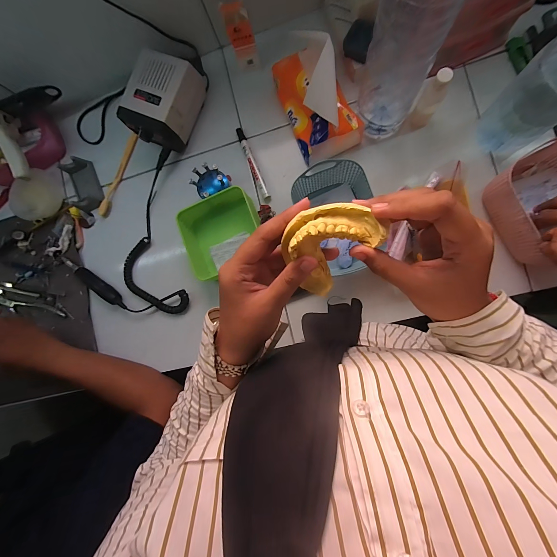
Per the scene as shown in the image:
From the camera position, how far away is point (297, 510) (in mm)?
137

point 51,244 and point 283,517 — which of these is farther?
point 51,244

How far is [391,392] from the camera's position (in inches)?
7.37

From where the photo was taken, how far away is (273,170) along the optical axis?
50.1cm

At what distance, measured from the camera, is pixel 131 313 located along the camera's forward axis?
1.788ft

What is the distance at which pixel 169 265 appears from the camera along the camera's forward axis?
538 millimetres

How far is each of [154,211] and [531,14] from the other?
0.74 metres

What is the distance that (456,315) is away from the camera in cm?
20.3

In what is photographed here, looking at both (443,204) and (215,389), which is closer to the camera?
(443,204)

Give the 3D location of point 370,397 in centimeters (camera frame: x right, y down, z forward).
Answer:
(6.4, 8.3, 18.8)

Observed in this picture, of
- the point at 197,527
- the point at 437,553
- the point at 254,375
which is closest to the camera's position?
the point at 437,553

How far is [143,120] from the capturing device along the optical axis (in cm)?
46.3

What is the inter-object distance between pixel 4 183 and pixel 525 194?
0.96m

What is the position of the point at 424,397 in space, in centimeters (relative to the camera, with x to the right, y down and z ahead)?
(9.7, 7.9, 18.0)

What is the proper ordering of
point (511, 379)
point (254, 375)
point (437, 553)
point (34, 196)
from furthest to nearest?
1. point (34, 196)
2. point (254, 375)
3. point (511, 379)
4. point (437, 553)

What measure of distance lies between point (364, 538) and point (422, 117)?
55.0 cm

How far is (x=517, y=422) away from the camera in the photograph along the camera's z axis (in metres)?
0.15

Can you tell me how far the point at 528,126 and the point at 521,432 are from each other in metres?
0.42

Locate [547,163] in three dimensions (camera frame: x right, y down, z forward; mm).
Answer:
(420, -180, 420)

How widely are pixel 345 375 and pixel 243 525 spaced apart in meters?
0.11

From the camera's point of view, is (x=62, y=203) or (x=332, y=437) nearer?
(x=332, y=437)

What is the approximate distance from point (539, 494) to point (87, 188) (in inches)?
28.40

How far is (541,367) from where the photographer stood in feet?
0.72
